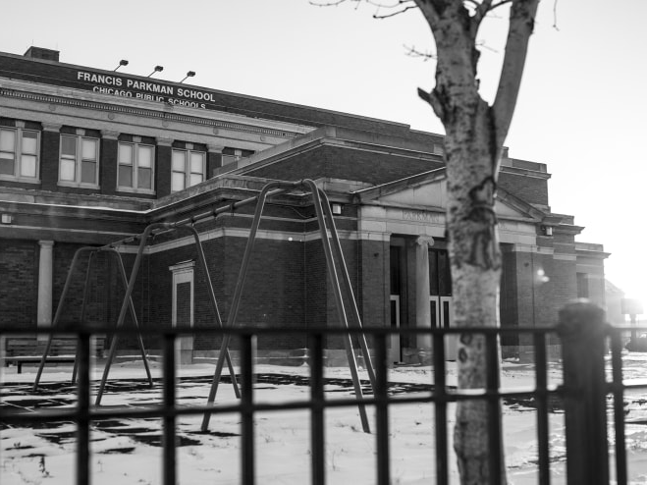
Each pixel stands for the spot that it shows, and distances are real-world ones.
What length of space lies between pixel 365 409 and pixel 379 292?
686 inches

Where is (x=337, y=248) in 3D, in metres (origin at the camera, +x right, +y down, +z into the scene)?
(0.18, 0.08, 10.44)

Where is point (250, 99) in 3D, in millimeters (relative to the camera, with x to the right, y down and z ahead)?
(-3843, -7559, 43151)

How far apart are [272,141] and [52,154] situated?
1140cm

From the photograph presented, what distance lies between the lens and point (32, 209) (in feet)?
99.0

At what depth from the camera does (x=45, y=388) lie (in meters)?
17.9

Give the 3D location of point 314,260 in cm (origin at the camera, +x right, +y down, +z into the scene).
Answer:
(-31, 63, 2849)

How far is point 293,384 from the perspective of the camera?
19.0 m

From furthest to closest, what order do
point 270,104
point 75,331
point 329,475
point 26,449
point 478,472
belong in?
point 270,104 > point 26,449 > point 329,475 > point 478,472 > point 75,331

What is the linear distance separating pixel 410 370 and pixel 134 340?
11.2 metres

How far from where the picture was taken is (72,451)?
880 centimetres

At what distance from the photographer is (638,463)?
7.74 metres

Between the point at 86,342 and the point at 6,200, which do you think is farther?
the point at 6,200

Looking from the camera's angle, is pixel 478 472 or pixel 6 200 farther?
pixel 6 200

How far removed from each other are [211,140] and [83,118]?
20.7ft

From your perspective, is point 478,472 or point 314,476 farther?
point 478,472

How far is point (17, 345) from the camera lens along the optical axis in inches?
1121

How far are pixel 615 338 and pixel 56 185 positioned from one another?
116 feet

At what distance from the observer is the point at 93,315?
3186 cm

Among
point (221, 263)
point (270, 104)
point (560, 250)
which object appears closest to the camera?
point (221, 263)

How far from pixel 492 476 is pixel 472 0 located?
3579 mm

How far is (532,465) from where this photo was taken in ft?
25.2

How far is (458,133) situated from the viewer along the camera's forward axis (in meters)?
5.44
